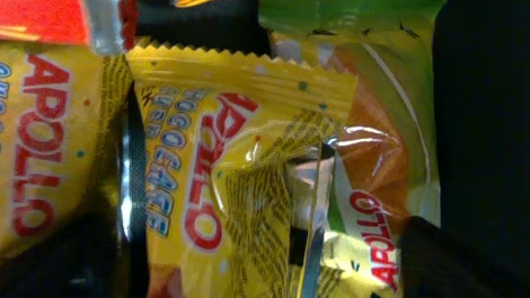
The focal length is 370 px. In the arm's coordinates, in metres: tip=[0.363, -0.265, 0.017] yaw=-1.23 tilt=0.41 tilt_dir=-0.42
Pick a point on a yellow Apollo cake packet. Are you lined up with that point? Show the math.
Yellow Apollo cake packet: at (25, 167)
Spot straight below the gripper: (248, 234)
Error right in the picture ~ -0.046 m
Error up in the picture ~ 0.026 m
Picture right, in the arm's axes = (cos(yaw), sin(yaw)) = (cos(-1.23), sin(-1.23)) = (0.334, -0.942)
Picture up, in the arm's axes = (-sin(yaw), cos(yaw)) = (0.942, 0.334)
Move = error right * picture right + error up * picture up = -0.046 * (0.334, -0.942) + 0.026 * (0.942, 0.334) = (0.009, 0.052) m
Goal = tip + move = (0.363, -0.265) + (0.009, 0.052) = (0.372, -0.213) m
Length of the move = sqrt(0.009**2 + 0.052**2) = 0.053 m
Lined up (within 0.02 m)? 0.053 >= 0.02, so no
